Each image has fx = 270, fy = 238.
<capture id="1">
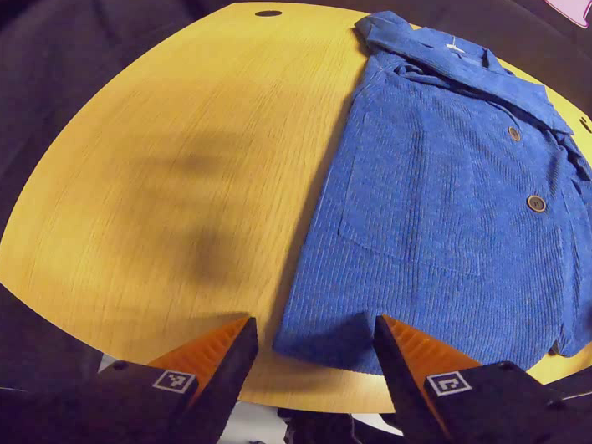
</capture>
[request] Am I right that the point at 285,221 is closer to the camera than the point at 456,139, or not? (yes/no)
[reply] yes
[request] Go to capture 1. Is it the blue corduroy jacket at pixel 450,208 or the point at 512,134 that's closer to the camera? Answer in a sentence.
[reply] Comparing how far the blue corduroy jacket at pixel 450,208 and the point at 512,134 are from the camera, the nearer is the blue corduroy jacket at pixel 450,208.
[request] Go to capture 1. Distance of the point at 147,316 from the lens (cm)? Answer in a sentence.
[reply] From where the picture was taken, the point at 147,316 is about 13.7 cm away.
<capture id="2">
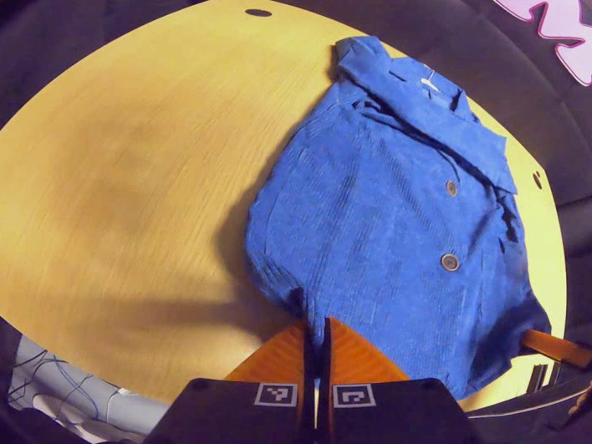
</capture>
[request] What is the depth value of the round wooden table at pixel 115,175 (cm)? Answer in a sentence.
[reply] The camera's distance to the round wooden table at pixel 115,175 comes out to 17.3 cm.
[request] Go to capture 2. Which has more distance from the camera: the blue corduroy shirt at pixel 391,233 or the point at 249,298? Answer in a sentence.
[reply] Between the blue corduroy shirt at pixel 391,233 and the point at 249,298, the one that lies farther from the camera is the blue corduroy shirt at pixel 391,233.
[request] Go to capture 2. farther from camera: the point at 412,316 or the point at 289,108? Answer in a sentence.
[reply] For the point at 412,316 versus the point at 289,108, the deeper object is the point at 289,108.
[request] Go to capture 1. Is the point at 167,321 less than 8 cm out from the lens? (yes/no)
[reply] no
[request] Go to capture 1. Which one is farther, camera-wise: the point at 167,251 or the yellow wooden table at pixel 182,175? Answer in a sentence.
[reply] Measured from the camera, the farther of the point at 167,251 and the yellow wooden table at pixel 182,175 is the yellow wooden table at pixel 182,175.
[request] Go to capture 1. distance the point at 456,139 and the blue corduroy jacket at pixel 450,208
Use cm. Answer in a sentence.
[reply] A string stretched from the point at 456,139 to the blue corduroy jacket at pixel 450,208 would measure 9.0 cm.
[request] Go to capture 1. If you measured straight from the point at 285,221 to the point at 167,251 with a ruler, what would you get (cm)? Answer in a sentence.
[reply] A string stretched from the point at 285,221 to the point at 167,251 would measure 7.9 cm.
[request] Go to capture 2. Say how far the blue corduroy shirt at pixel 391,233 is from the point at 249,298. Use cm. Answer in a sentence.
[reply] The distance of the blue corduroy shirt at pixel 391,233 from the point at 249,298 is about 13.3 cm.
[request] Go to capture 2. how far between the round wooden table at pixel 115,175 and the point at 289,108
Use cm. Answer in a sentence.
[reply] Going straight from the round wooden table at pixel 115,175 to the point at 289,108 covers 18.2 cm.
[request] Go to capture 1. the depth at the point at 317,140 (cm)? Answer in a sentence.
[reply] The distance between the lens and the point at 317,140 is 19.7 cm.
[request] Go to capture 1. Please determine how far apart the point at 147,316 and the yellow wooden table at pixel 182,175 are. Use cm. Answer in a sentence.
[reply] Measured point to point, the point at 147,316 and the yellow wooden table at pixel 182,175 are 11.2 cm apart.
